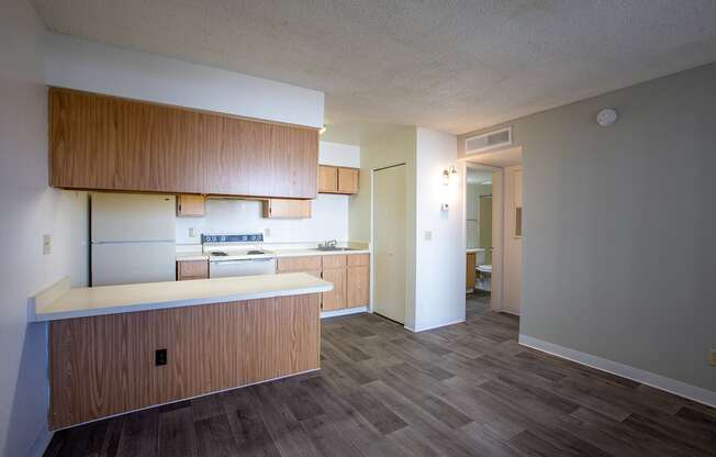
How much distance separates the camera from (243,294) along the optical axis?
2.38 metres

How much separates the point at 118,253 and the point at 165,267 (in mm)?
447

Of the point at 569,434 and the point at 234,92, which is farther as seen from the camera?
the point at 234,92

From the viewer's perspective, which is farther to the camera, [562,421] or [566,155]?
[566,155]

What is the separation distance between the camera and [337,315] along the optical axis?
464cm

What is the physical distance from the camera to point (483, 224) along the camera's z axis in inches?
282

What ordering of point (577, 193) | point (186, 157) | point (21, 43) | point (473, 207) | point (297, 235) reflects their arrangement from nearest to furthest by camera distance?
point (21, 43) < point (186, 157) < point (577, 193) < point (297, 235) < point (473, 207)

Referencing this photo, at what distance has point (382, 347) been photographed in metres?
3.49

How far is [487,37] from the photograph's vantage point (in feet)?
6.79

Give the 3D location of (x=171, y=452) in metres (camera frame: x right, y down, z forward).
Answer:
(-1.06, 1.28, 1.86)

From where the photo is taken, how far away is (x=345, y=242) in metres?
5.36

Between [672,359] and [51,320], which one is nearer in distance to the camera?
[51,320]

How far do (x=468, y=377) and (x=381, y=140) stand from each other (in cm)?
315

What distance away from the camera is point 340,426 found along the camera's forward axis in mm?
2121

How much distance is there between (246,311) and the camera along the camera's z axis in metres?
2.55

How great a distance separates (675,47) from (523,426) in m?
2.68

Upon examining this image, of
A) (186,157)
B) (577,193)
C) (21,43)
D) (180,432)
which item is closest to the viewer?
(21,43)

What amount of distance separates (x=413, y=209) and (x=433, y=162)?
2.19 ft

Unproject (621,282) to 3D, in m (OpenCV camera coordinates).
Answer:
(2.29, 0.47, 2.84)

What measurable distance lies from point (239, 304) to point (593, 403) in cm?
273

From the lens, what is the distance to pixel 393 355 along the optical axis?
329 centimetres

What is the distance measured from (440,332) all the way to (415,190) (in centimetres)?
176

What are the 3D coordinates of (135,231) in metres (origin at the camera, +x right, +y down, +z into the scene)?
(-2.31, 0.03, 3.39)
